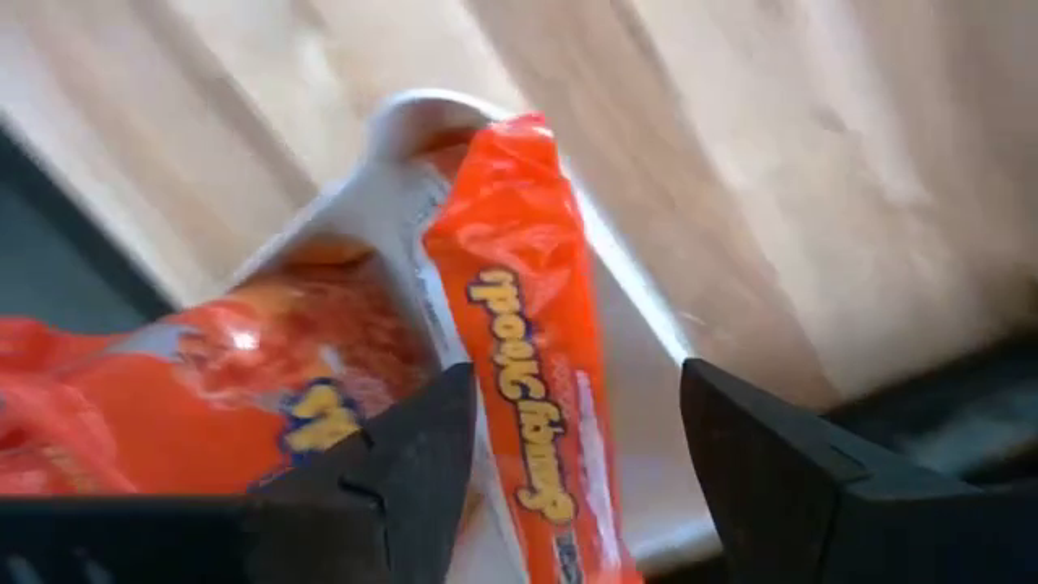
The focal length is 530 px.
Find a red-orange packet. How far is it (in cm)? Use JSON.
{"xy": [506, 245], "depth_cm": 9.1}
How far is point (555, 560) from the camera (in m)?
0.109
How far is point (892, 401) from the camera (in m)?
0.204
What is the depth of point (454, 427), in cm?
8.9
